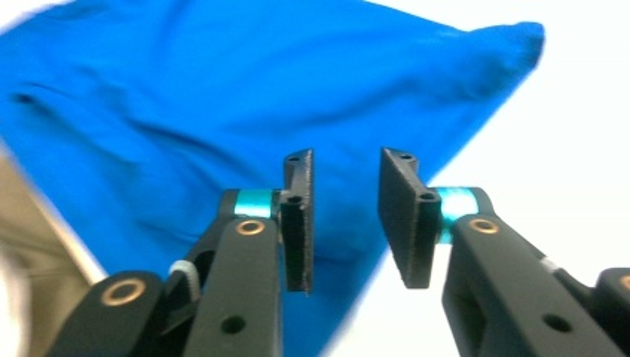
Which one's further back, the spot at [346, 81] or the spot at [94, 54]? the spot at [94, 54]
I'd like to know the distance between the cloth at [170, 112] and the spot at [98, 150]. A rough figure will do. 4 cm
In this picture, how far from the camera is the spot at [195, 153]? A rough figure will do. 18 cm
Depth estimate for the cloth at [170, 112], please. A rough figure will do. 19 cm
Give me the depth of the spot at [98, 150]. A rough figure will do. 18 cm
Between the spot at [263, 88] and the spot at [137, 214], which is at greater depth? the spot at [263, 88]
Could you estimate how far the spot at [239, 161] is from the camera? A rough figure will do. 17 cm
